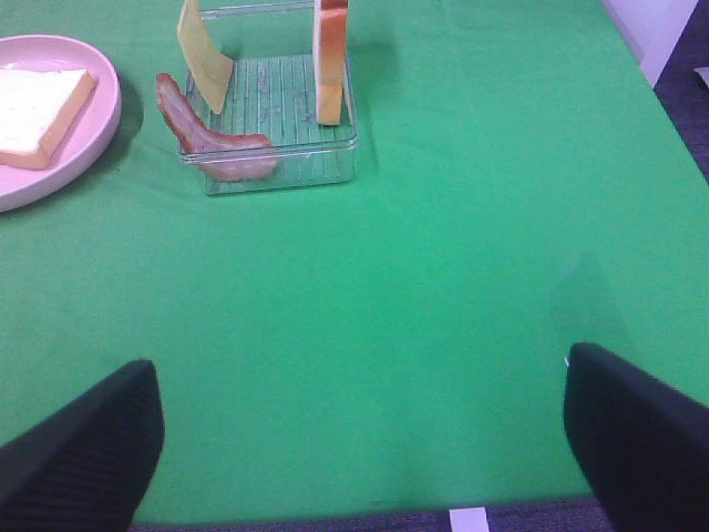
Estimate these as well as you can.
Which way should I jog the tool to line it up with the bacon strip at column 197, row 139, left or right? left
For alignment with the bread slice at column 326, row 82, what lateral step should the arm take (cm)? left by 1.5
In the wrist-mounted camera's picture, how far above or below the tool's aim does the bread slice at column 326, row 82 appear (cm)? up by 3.6
